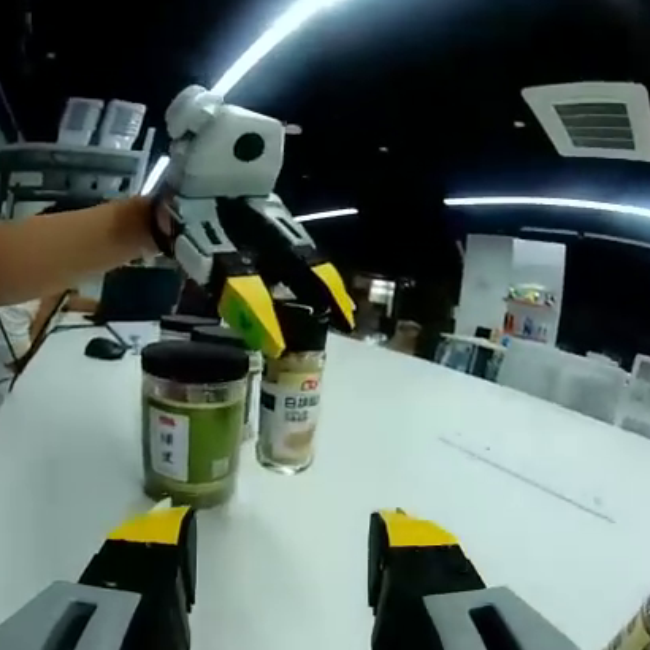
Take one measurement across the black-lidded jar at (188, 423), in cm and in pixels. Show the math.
Actual size ~ 7.7 cm
Endpoints: (141, 423), (243, 423)
Size in the image = 243 - 141 = 102 px
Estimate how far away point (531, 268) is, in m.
3.10
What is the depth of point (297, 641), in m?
0.13
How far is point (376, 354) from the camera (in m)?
1.11
